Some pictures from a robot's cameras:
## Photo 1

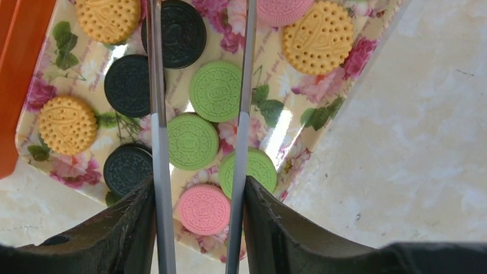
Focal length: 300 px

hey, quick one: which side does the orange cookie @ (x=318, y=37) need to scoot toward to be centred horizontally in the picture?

left

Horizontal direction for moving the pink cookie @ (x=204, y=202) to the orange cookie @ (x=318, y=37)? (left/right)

right

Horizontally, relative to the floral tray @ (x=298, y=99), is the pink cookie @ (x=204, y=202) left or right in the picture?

left

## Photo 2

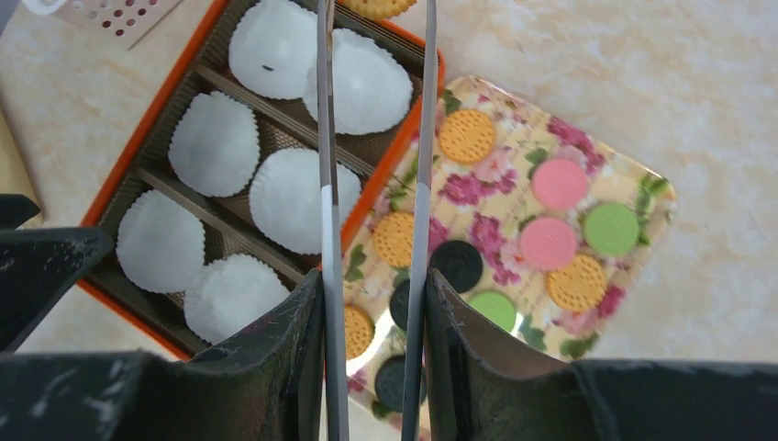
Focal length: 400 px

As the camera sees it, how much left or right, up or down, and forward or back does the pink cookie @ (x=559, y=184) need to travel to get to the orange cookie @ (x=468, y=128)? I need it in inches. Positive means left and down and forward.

(+3.0, -1.9, +0.3)

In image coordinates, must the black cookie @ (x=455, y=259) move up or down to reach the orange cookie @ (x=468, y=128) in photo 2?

up

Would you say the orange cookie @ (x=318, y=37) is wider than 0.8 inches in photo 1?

Yes.

